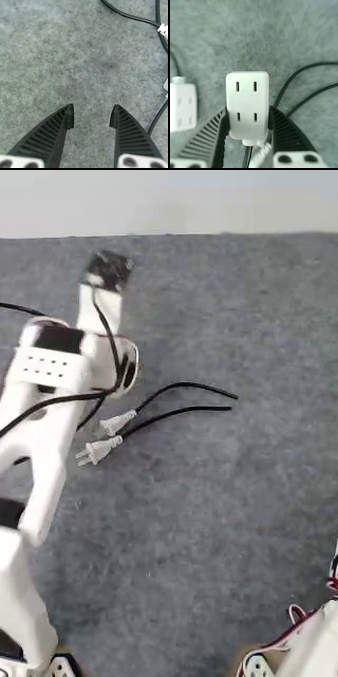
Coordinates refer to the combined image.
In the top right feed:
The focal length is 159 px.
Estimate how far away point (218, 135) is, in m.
0.09
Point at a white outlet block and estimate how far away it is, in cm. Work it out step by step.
Pixel: (247, 100)
Opposite edges: (247, 71), (248, 140)
Apparent span = sqrt((248 - 247)^2 + (140 - 71)^2) = 69 px
Real span: about 5.2 cm
Distance from the camera = focal length * real span / apparent span = 159 * 5.2 / 69 = 12.0 cm
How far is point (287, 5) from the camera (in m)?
0.17
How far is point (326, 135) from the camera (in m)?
0.18
